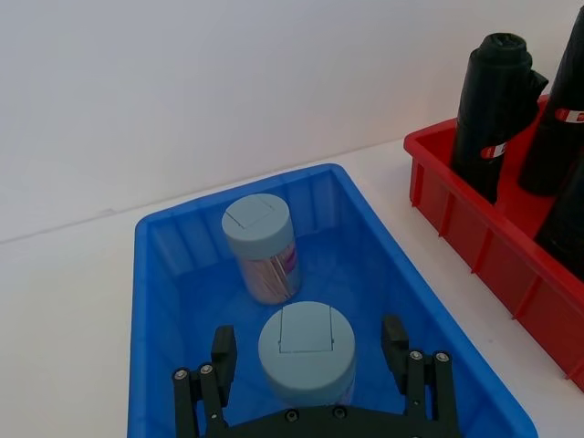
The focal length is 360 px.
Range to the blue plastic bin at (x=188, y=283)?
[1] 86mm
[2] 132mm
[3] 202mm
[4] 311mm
[4]

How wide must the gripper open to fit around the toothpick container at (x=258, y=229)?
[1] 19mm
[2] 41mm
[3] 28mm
[2]

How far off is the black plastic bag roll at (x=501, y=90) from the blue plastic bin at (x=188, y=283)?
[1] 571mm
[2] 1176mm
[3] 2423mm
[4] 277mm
[4]

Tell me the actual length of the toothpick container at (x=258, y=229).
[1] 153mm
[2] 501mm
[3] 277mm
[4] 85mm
[4]

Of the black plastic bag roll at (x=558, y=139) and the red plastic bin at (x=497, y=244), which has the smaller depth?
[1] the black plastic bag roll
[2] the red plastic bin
[2]

